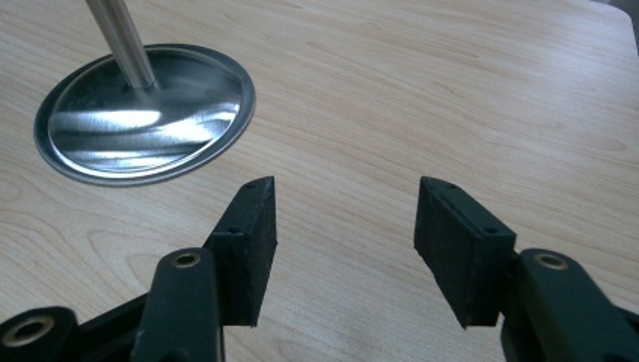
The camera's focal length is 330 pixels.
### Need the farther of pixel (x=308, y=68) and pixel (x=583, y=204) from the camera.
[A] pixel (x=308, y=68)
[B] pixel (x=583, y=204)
[A]

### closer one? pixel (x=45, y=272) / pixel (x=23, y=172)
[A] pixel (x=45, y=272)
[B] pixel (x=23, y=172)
[A]

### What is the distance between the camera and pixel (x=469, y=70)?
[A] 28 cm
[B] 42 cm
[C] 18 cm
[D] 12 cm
[A]

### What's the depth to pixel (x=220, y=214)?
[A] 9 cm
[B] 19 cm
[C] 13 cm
[B]

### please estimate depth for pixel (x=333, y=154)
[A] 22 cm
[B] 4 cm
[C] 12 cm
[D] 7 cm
[A]

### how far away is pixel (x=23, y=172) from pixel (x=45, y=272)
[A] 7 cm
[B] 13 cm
[A]

